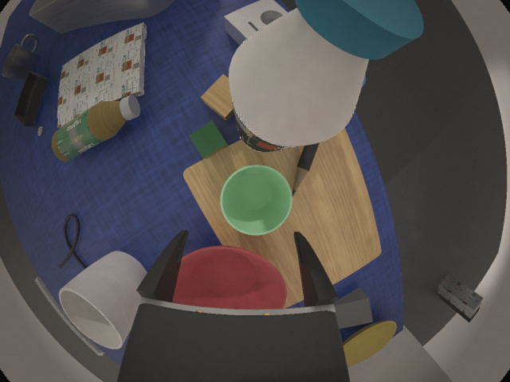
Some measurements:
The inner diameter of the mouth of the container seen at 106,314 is 0.098 metres.
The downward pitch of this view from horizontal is 79 deg.
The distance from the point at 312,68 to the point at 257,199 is 0.200 metres.
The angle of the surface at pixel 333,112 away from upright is 26 deg.
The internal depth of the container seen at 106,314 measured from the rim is 0.112 metres.
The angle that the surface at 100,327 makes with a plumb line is 1 deg.
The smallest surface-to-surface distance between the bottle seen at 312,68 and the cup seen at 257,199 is 0.014 metres.
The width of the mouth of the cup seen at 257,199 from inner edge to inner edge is 0.067 metres.
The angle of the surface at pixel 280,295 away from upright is 25 deg.
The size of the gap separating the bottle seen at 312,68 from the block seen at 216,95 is 0.004 metres.
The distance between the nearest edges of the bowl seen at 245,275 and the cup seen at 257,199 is 0.017 metres.
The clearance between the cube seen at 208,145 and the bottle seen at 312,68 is 0.017 metres.
